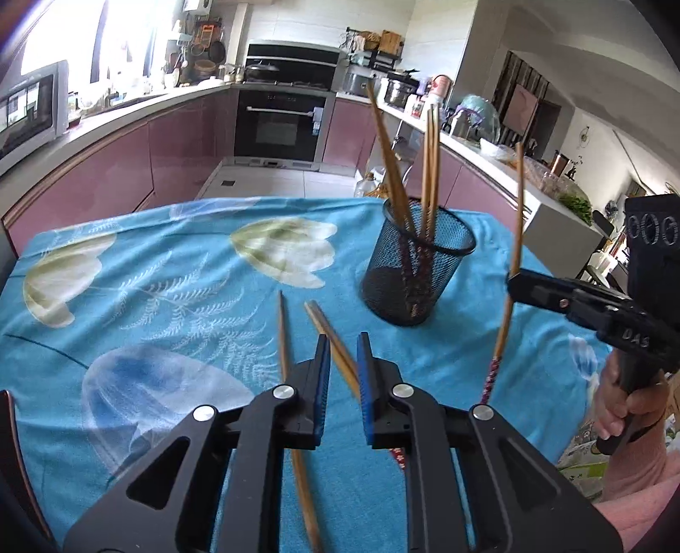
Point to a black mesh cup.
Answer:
(419, 272)

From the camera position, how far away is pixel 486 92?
242.7 cm

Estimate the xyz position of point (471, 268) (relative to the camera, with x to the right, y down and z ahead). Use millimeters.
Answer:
(194, -9, 360)

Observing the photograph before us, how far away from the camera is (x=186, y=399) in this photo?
0.150 m

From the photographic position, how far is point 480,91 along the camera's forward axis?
52.96 inches

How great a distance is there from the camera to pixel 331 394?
0.186 metres

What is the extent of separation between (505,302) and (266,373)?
0.319 m

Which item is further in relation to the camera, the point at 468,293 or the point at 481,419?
the point at 468,293

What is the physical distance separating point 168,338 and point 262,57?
273.6cm

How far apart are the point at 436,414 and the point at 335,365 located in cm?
14.8

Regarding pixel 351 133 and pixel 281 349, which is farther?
pixel 351 133

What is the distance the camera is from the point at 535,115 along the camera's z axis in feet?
8.537

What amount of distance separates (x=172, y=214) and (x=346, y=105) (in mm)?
2187

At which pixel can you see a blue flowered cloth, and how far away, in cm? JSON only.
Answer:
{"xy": [170, 277], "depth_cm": 22.5}

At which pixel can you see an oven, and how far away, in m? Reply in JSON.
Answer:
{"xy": [281, 123], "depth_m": 1.991}

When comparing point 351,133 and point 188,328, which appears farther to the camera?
point 351,133

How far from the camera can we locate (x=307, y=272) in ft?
0.914

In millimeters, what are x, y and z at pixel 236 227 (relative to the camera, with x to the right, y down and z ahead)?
(-132, -58, 302)

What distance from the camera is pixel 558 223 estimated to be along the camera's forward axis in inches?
24.32

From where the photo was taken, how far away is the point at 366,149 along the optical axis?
7.163ft
